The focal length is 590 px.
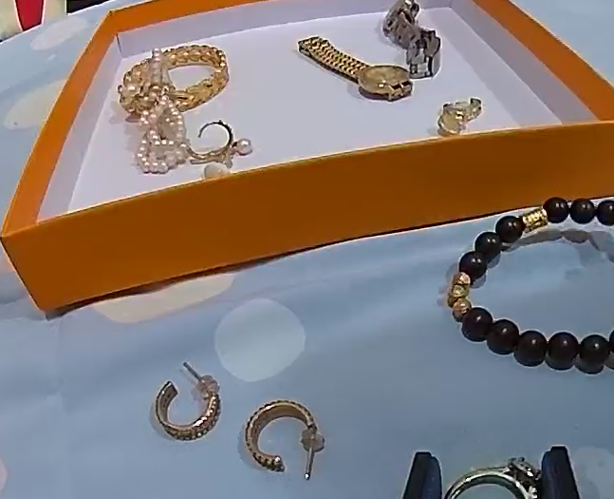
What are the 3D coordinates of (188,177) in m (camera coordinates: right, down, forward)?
(-0.047, -0.028, 0.222)

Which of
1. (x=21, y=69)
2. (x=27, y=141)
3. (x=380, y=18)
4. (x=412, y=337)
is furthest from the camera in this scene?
(x=21, y=69)

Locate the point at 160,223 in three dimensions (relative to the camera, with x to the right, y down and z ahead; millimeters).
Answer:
(-42, -8, 165)

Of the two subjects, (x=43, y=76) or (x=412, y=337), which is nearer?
(x=412, y=337)

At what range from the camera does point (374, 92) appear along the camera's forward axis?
0.253 m

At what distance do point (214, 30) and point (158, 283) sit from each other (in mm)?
197

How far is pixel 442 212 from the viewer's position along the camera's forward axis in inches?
7.02

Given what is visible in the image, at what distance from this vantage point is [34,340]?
174mm

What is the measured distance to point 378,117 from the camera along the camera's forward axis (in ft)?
0.781

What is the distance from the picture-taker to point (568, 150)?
0.169m

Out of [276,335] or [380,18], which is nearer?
[276,335]

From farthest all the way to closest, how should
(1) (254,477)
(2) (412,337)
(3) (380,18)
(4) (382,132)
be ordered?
(3) (380,18) → (4) (382,132) → (2) (412,337) → (1) (254,477)

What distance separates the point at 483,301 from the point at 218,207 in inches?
3.13

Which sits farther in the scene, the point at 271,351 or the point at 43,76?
the point at 43,76

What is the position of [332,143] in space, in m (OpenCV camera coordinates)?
(0.009, -0.041, 0.227)

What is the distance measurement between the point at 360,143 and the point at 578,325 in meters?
0.113

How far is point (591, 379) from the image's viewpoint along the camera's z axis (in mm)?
134

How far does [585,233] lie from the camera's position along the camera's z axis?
17.2 cm

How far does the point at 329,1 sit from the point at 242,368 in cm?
24.6

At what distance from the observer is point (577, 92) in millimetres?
206

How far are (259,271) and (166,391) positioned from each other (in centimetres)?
4.8

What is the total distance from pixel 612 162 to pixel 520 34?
103 mm

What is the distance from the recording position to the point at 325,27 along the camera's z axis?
31.9cm
